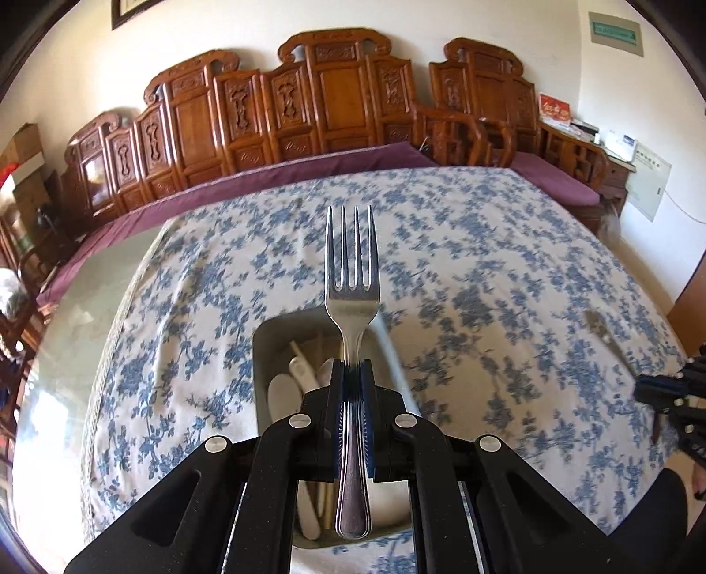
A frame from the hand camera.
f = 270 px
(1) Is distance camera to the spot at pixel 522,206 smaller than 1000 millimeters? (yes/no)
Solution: Yes
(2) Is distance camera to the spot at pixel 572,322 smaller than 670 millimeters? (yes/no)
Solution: Yes
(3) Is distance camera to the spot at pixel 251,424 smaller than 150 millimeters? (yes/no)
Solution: No
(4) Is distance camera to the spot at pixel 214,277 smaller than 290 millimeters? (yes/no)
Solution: No
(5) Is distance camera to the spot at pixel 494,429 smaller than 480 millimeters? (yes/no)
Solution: Yes
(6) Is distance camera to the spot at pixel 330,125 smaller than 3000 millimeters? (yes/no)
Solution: Yes
